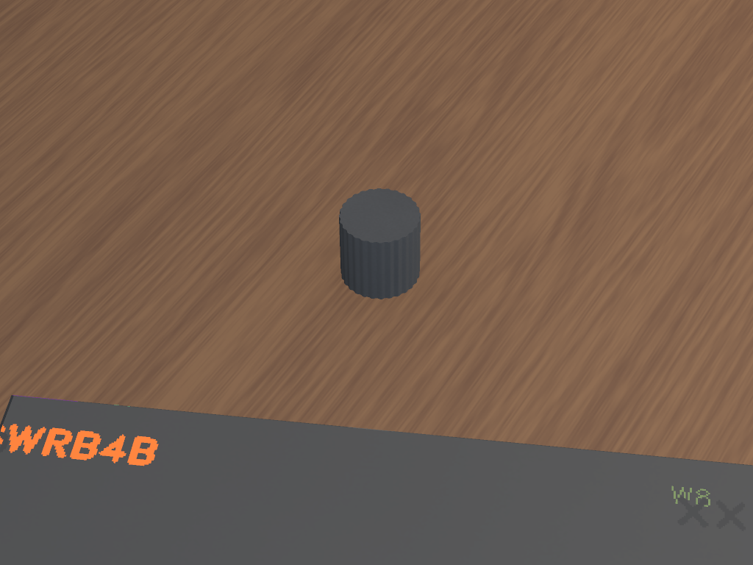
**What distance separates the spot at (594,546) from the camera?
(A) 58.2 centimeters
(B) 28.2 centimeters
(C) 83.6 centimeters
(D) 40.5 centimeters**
B

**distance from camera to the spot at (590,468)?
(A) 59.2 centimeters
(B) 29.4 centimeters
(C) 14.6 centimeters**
B

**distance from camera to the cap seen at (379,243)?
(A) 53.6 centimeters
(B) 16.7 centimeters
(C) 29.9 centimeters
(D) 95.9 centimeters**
A

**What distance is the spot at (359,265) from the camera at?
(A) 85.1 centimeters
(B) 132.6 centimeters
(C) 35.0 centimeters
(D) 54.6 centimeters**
D

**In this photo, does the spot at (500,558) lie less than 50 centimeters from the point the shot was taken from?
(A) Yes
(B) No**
A

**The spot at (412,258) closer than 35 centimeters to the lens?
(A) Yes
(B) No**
B

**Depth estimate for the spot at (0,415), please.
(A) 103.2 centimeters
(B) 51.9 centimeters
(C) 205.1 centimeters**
B

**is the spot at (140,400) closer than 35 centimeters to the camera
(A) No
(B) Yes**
A

